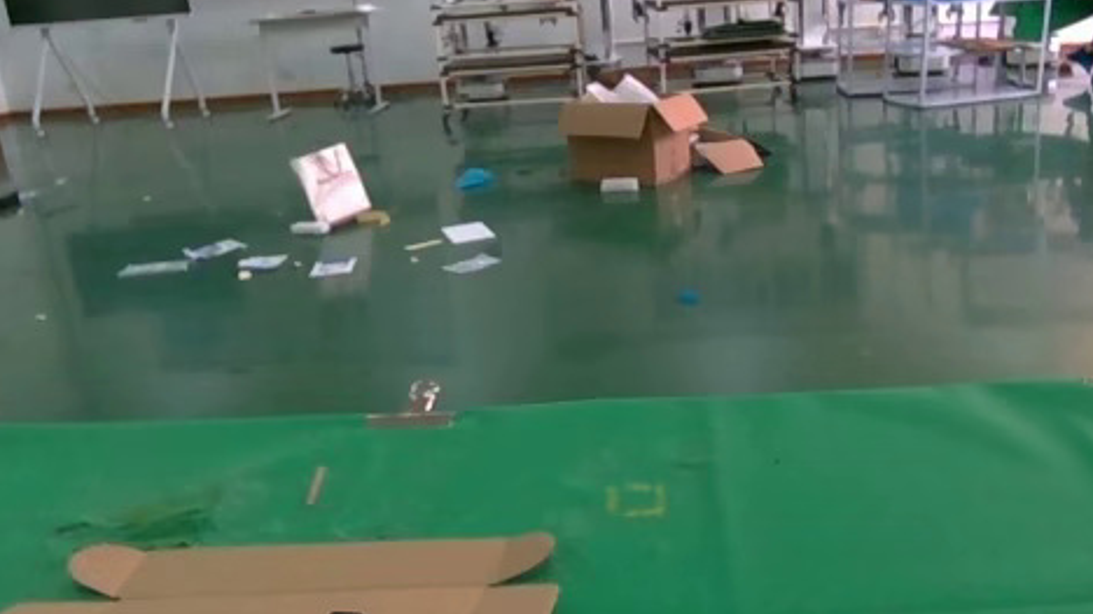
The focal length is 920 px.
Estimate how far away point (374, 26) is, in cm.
722.6
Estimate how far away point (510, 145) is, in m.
5.665
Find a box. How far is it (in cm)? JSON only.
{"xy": [620, 138], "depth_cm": 440.0}
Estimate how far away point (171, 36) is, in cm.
686.5
